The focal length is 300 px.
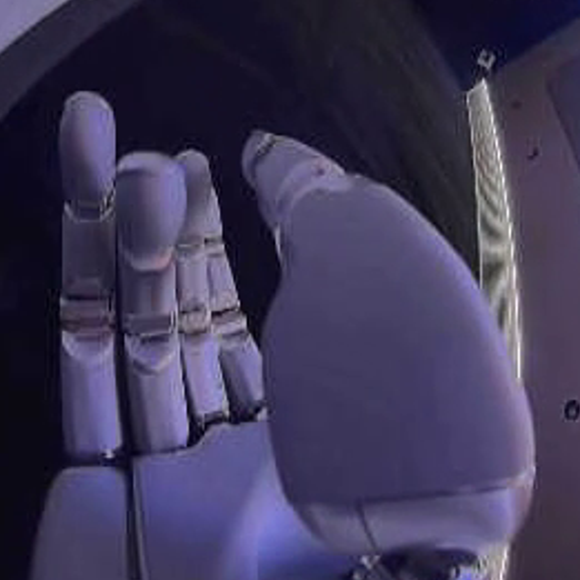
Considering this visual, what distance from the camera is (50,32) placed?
0.516 feet

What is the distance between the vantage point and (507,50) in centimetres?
184.3

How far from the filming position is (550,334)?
1036mm

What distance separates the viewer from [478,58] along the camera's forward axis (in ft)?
6.703

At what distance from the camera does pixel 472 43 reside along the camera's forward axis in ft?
6.510

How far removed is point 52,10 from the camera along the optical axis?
5.53 inches
